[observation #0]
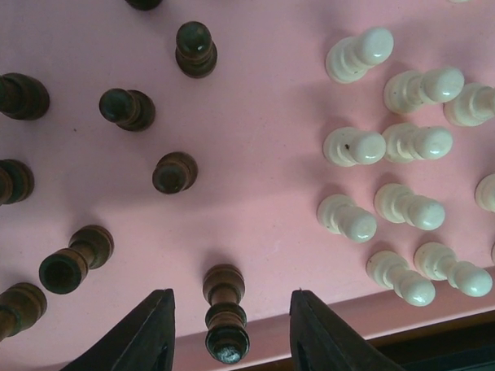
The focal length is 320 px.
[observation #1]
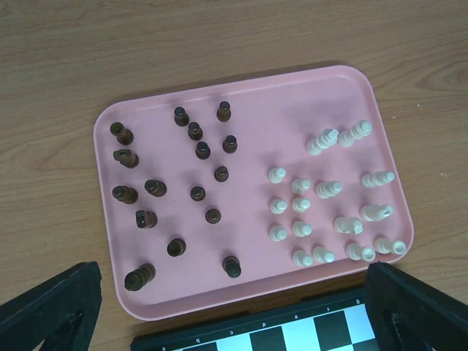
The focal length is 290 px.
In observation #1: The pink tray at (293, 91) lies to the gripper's right.
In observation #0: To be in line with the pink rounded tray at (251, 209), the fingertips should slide 0.7 centimeters right.
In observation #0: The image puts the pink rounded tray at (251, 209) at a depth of 13.2 centimeters.
